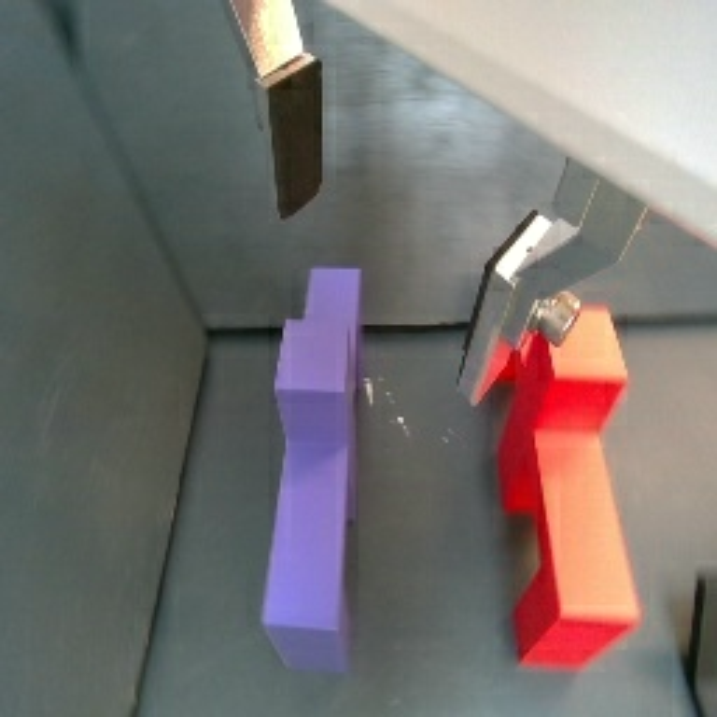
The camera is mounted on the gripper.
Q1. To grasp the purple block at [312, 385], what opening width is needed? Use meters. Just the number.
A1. 0.031

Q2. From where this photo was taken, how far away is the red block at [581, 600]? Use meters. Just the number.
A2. 0.172

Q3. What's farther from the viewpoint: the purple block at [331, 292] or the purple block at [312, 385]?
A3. purple block at [331, 292]

